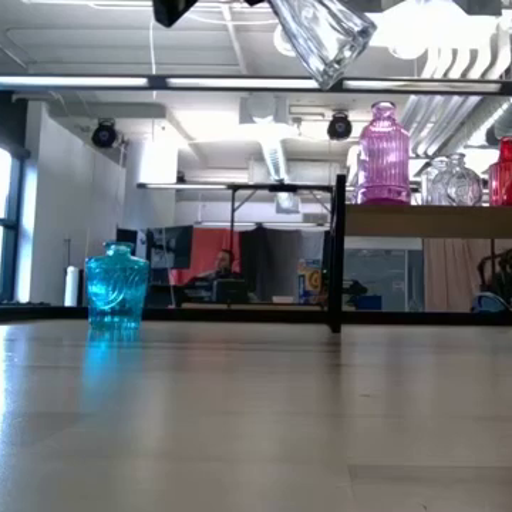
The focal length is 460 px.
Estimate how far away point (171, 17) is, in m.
0.452
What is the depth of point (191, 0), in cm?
47.3
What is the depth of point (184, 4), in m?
0.467
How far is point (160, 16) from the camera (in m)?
0.451
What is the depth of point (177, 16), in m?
0.464
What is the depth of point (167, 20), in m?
0.451
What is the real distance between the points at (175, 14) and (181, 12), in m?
0.006
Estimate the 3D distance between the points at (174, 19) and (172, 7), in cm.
1.4
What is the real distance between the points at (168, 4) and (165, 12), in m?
0.008
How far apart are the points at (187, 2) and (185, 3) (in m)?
0.002
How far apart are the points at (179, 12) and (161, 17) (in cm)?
2.3
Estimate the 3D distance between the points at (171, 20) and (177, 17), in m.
0.011
